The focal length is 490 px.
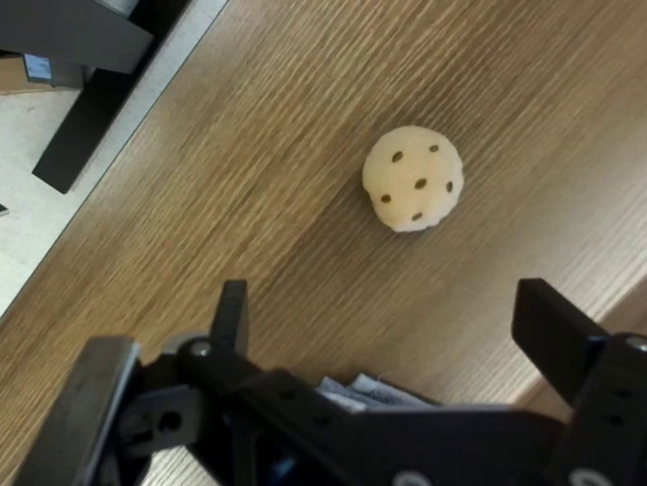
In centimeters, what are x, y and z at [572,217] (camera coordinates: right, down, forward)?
(14.6, -1.5, 29.8)

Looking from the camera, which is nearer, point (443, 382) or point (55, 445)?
point (55, 445)

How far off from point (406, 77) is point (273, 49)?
0.07 meters

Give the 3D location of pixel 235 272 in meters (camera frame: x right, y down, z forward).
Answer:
(-0.052, 0.017, 0.288)

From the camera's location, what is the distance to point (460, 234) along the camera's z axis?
0.29 meters

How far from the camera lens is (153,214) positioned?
10.81 inches

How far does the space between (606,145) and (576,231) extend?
0.168 ft

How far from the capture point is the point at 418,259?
29.7 centimetres

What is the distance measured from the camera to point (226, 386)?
99mm

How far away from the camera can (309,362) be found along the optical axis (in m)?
0.31

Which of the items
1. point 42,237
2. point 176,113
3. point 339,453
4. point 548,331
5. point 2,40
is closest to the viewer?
point 339,453

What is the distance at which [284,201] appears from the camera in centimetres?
28.0

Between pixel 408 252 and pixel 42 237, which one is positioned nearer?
pixel 408 252

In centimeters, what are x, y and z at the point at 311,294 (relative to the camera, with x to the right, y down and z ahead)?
(-0.8, 3.1, 29.6)

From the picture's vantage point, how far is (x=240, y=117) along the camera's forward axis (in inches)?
10.49

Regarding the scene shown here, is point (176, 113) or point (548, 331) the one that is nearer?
point (548, 331)

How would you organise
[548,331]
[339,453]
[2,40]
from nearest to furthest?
[339,453] < [548,331] < [2,40]

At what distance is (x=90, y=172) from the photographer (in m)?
0.94

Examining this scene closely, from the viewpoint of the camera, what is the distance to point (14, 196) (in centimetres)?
93.7

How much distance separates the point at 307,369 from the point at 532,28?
23.2cm

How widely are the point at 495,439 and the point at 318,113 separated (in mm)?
214

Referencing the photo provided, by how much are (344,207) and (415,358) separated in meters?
0.11

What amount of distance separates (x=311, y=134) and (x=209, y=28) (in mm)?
75
